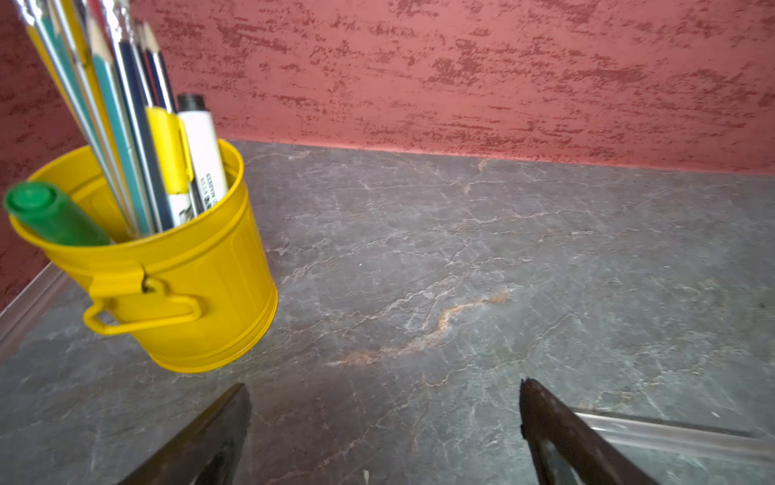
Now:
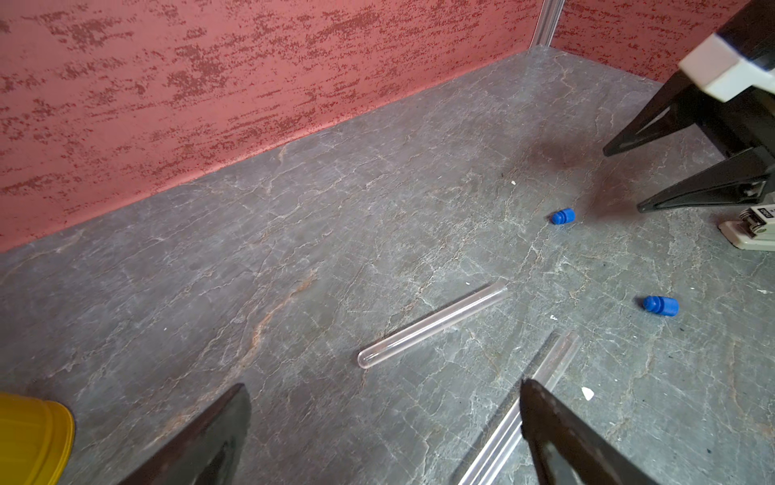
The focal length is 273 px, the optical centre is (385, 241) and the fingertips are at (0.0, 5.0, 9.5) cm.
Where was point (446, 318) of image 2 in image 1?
[687, 442]
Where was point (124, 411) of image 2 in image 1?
[316, 317]
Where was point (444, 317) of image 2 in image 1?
[683, 439]
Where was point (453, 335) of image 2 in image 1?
[696, 471]
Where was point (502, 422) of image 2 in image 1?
out of view
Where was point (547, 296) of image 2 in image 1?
out of view
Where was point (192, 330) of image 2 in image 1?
[383, 279]
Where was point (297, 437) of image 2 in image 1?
[480, 461]
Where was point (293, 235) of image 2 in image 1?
[488, 243]
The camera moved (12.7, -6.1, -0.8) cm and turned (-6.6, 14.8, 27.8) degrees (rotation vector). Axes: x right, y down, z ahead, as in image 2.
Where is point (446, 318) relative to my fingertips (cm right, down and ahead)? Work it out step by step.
Match in image 1: (687, 442)
Lens distortion: small
Corrected for the turn = (687, 442) rotated by (6.6, -14.8, -27.8) degrees = (591, 256)
Disparity in x = 591 - 446 = 145 px
Pixels from centre = 591 - 385 = 206 px
Depth = (focal length * move right - pixels from centre * move ahead) / disparity = (273 * 12.7 - 206 * (-0.8)) / 145 = (3467.1 - (-164.8)) / 145 = 3631.9 / 145 = 25.0 cm
Right of the camera: about 5.6 cm
Down from the camera: about 6.7 cm
From the fingertips = (right, down, depth) - fingertips = (5.6, 6.7, 25.0) - (0.0, 5.0, 9.5) = (5.6, 1.7, 15.5) cm
Between the fingers? no
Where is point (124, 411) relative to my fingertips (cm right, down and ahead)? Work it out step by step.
Match in image 1: (316, 317)
Lens distortion: small
Corrected for the turn = (316, 317) rotated by (6.6, -14.8, -27.8) degrees = (281, 332)
Disparity in x = 281 - 124 = 157 px
Pixels from centre = 281 - 385 = -104 px
Depth = (focal length * move right - pixels from centre * move ahead) / disparity = (273 * 12.7 - (-104) * (-0.8)) / 157 = (3467.1 - 83.2) / 157 = 3383.9 / 157 = 21.6 cm
Right of the camera: about -20.8 cm
Down from the camera: about 12.7 cm
From the fingertips = (right, down, depth) - fingertips = (-20.8, 12.7, 21.6) - (0.0, 5.0, 9.5) = (-20.8, 7.7, 12.1) cm
Between the fingers? no
